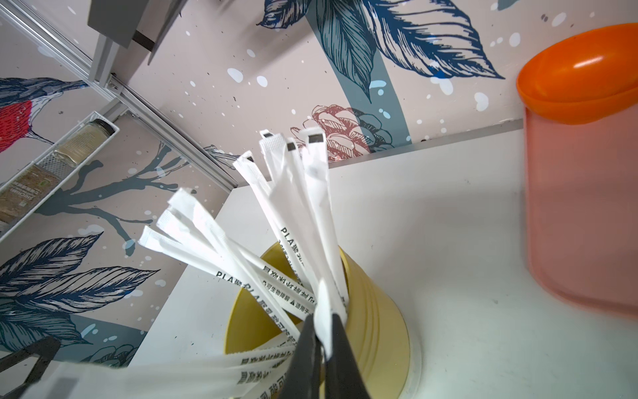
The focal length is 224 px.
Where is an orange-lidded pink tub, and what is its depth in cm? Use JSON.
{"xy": [579, 207], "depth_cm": 21.8}
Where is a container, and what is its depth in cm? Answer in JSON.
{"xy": [376, 332], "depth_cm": 14.8}
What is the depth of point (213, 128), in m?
0.63
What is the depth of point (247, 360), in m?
0.15
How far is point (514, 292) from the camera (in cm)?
21.3
